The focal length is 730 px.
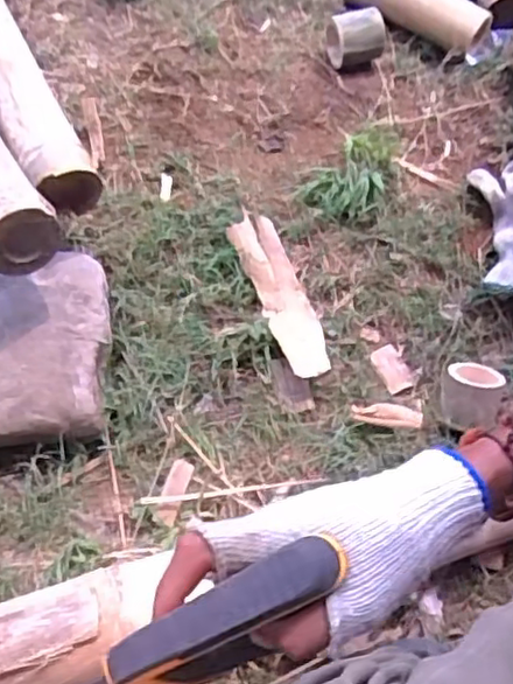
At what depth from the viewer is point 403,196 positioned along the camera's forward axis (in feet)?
2.870

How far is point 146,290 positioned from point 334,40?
1.341 feet

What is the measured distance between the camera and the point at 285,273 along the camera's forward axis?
32.48 inches

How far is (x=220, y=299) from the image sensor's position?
0.815 metres

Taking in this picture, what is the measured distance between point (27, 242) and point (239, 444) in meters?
0.295

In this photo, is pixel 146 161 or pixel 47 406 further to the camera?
pixel 146 161

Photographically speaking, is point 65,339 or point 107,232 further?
point 107,232

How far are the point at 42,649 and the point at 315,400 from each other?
0.388 meters

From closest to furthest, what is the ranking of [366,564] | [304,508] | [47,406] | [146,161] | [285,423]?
[366,564] → [304,508] → [47,406] → [285,423] → [146,161]

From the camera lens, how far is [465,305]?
0.837 meters

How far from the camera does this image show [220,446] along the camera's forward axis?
77.4 cm

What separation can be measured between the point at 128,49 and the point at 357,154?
1.085 feet

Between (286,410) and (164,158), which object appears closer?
(286,410)

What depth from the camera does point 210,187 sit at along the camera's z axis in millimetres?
866

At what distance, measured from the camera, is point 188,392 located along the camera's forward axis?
783 millimetres

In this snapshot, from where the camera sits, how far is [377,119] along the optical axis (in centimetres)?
90.9

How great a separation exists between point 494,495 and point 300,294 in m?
0.460

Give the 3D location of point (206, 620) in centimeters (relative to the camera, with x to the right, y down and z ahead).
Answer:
(-2.3, 12.8, 33.1)

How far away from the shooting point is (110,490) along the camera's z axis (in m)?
0.753

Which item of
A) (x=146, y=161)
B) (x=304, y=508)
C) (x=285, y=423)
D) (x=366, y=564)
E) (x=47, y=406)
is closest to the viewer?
(x=366, y=564)

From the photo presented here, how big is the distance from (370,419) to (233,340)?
0.566 ft

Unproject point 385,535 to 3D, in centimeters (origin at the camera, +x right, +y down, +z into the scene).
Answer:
(6.2, 9.4, 34.8)

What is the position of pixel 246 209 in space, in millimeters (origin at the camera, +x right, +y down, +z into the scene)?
(-11, -153, 856)
